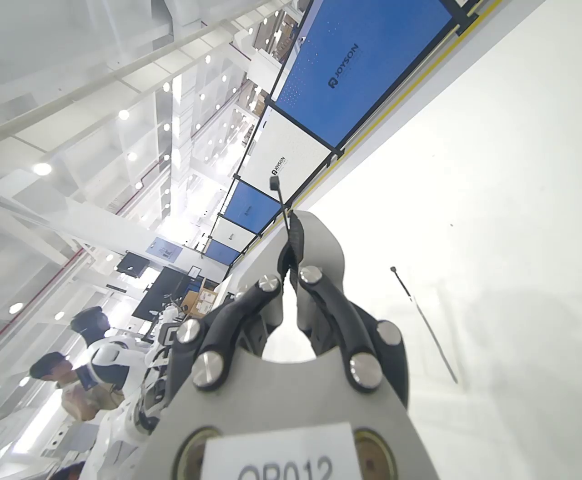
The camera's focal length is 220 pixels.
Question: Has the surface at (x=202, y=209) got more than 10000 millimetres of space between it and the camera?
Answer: no

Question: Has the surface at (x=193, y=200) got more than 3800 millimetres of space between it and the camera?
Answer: yes

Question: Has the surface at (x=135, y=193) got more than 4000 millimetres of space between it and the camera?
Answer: yes

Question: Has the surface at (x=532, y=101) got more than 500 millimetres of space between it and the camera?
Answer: no

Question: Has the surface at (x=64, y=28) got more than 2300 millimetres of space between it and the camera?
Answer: yes

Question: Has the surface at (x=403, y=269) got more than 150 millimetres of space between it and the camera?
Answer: yes

